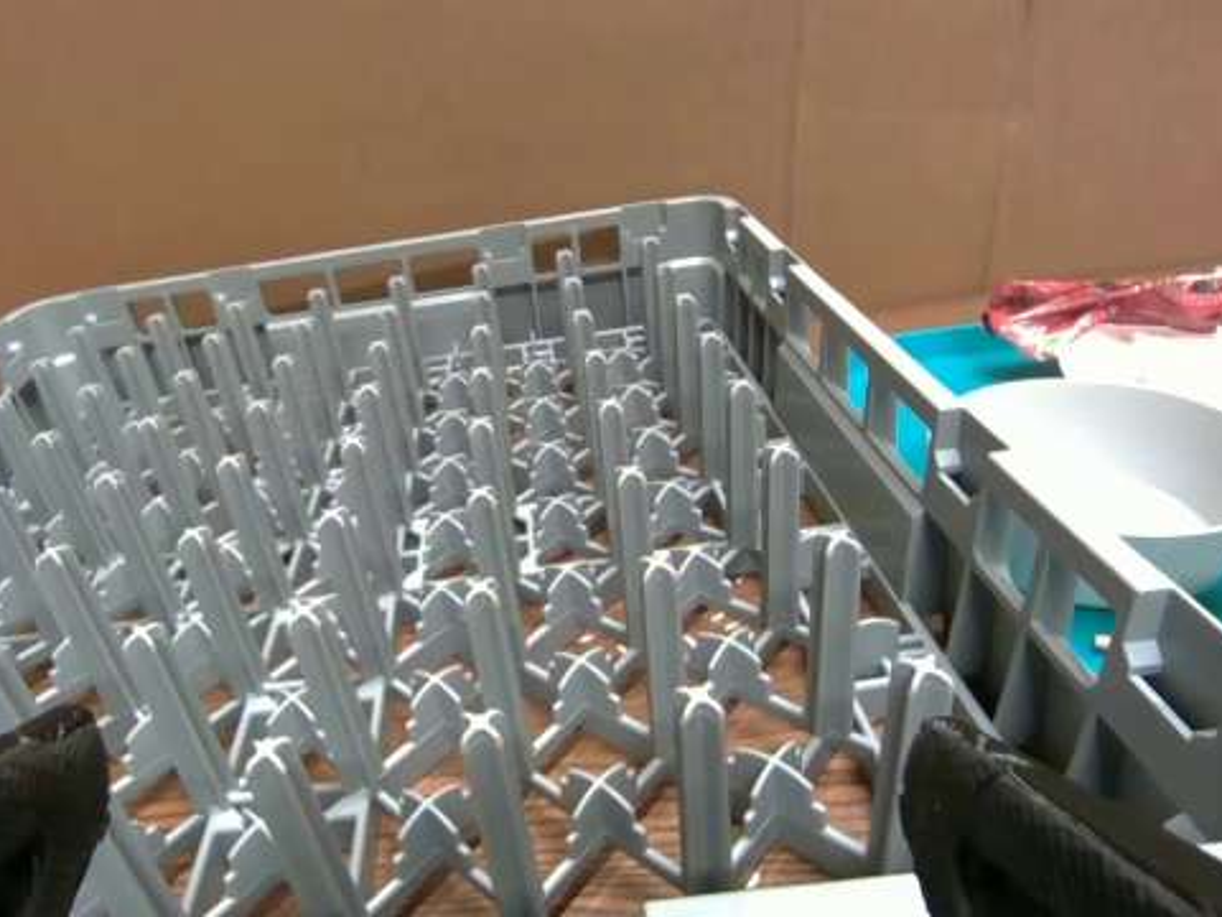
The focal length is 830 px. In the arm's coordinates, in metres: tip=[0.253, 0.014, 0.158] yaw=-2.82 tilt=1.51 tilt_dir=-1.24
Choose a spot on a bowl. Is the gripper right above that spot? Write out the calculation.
Bowl: pixel (1151, 467)
Where the gripper would land: below the image
Error right in the image ~ 0.265 m
Error up in the image ~ 0.243 m
Image right, in the arm's axes = (cos(yaw), sin(yaw)) = (cos(-2.82), sin(-2.82)) = (-0.949, -0.316)
Image up, in the arm's axes = (-sin(yaw), cos(yaw)) = (0.316, -0.949)
Move = error right * image right + error up * image up = 0.265 * (-0.949, -0.316) + 0.243 * (0.316, -0.949) = (-0.175, -0.314) m
New position = tip + move = (0.253, 0.014) + (-0.175, -0.314) = (0.078, -0.300) m
Distance to move = sqrt((-0.175)**2 + (-0.314)**2) = 0.359 m
Lined up (within 0.02 m)? 0.359 >= 0.02, so no
